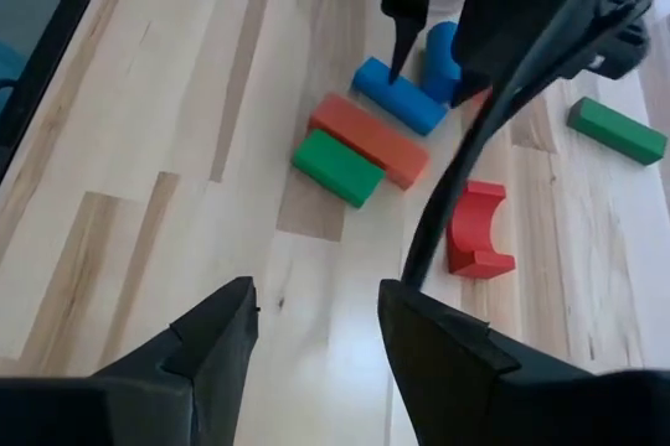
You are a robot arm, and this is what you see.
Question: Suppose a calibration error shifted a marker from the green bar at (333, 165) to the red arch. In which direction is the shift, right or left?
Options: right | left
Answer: right

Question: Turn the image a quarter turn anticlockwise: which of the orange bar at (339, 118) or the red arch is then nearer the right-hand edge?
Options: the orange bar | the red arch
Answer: the red arch

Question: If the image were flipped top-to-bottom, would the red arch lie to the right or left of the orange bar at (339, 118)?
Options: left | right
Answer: right

